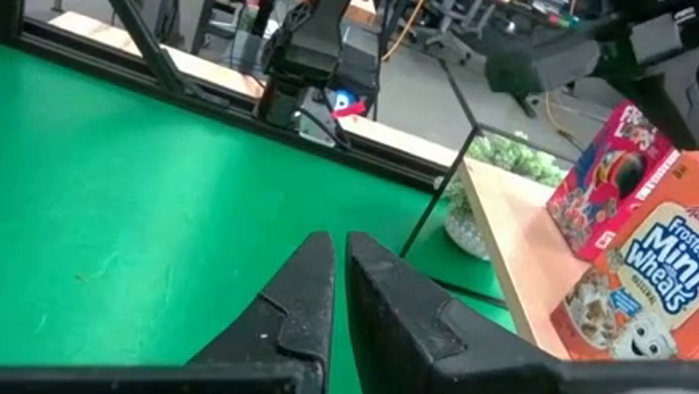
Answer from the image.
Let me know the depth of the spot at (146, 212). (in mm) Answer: 469 mm.
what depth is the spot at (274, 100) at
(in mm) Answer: 660 mm.
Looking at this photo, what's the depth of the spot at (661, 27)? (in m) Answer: 0.245 m.
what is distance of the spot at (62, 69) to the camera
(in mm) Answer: 614 mm.
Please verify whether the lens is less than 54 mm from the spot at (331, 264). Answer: No.
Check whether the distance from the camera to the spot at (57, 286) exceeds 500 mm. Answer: No.
